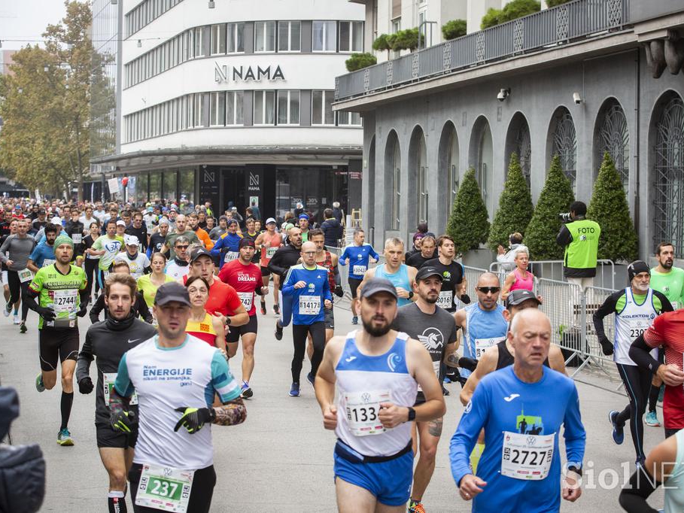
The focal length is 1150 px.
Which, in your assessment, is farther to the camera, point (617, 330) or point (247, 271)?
point (247, 271)

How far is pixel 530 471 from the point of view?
221 inches

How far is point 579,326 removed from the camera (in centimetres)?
1546

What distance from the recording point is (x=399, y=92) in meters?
35.0

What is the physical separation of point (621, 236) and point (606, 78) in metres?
3.63

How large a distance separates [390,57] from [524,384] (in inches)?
1375

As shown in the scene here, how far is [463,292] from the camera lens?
14.2 m

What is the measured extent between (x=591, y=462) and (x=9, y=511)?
7.46 metres

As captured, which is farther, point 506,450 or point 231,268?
point 231,268

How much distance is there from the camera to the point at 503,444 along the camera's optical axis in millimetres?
5599

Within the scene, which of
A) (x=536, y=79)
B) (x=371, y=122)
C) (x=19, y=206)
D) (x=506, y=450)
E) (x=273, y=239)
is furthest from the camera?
(x=19, y=206)

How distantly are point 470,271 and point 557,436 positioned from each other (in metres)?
13.3

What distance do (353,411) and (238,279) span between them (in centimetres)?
845

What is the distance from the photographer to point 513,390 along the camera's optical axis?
5603 millimetres

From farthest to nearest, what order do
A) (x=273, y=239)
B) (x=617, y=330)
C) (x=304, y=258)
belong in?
(x=273, y=239) → (x=304, y=258) → (x=617, y=330)

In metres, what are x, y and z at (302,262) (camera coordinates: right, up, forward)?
(-0.50, -0.07, 14.48)

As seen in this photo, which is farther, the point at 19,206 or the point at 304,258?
the point at 19,206

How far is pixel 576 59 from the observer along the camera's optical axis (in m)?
25.0

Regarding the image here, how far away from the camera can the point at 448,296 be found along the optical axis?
14.4 metres

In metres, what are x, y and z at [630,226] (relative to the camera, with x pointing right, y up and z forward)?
(5.78, 0.61, 23.06)

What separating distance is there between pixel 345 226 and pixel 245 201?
11.6m

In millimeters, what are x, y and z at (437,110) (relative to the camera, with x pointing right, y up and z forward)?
(2888, 4423, 34742)

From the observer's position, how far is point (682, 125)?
2170 centimetres
